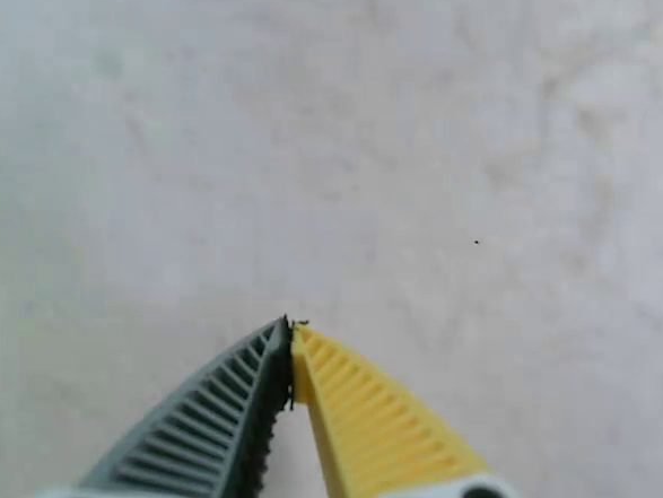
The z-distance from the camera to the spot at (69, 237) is 15.1cm.
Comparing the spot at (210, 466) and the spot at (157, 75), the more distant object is the spot at (157, 75).
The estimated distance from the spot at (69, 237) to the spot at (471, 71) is 13.0cm.
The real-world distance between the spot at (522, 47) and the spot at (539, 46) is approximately 0.5cm.
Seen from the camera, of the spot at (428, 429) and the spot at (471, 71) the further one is the spot at (471, 71).
